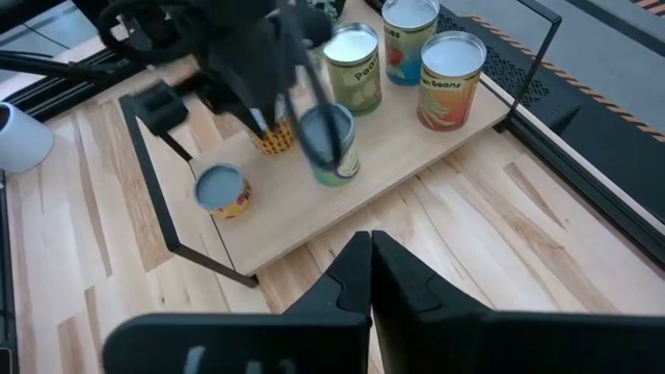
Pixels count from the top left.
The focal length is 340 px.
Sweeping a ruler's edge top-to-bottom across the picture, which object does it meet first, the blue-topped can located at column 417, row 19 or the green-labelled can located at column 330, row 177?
the blue-topped can
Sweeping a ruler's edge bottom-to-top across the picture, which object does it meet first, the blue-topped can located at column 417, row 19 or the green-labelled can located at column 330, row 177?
the green-labelled can
